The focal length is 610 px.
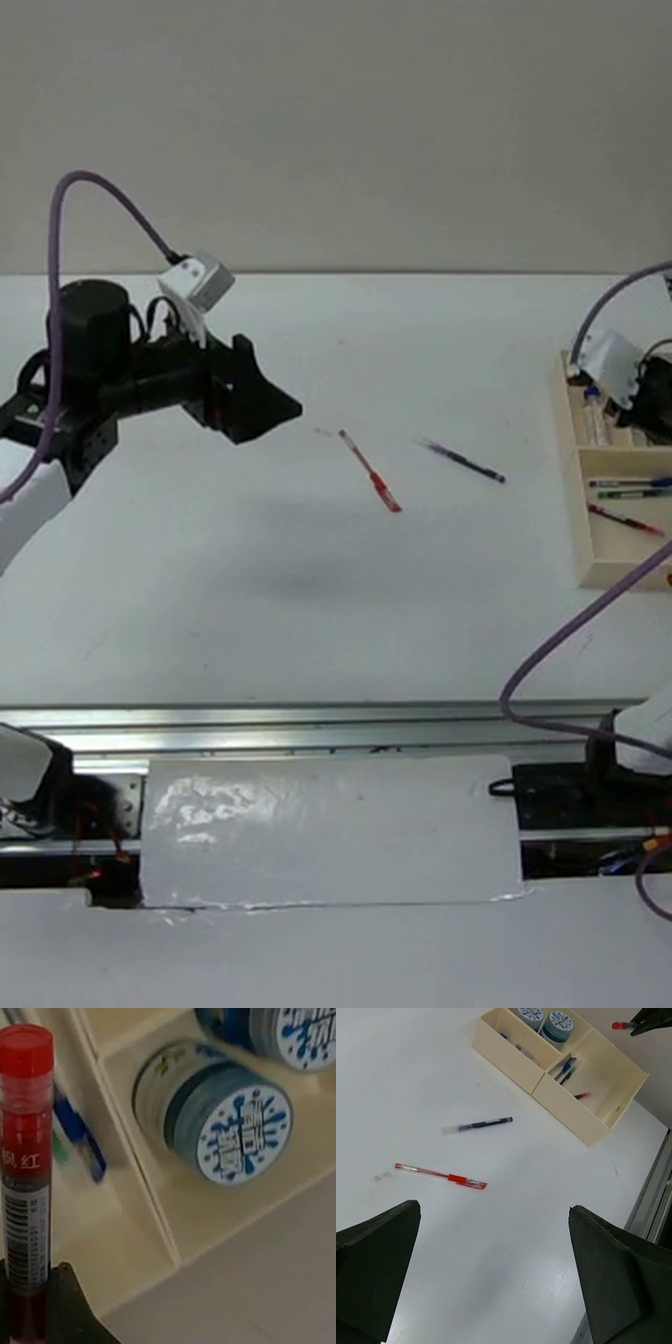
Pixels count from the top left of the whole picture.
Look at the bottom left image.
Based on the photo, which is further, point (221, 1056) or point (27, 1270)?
point (221, 1056)

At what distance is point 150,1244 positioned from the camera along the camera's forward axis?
0.380 m

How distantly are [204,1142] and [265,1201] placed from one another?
3.00 inches

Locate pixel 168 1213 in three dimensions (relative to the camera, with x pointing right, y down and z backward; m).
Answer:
(-0.001, 0.024, -0.394)

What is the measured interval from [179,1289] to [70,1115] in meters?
0.156

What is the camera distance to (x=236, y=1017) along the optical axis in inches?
13.15

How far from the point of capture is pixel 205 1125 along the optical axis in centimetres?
32.1

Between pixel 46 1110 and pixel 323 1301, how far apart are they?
329 millimetres

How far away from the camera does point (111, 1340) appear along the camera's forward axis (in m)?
0.093

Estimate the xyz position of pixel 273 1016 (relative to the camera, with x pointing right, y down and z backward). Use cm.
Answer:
(5.0, -7.8, -31.3)

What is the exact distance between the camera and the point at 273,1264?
0.427 m

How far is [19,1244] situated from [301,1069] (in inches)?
9.77

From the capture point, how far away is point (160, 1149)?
39.2 centimetres

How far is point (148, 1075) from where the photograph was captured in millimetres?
359

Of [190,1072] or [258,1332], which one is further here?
[258,1332]

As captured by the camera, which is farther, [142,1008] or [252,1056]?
[252,1056]

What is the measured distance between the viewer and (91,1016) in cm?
29.5
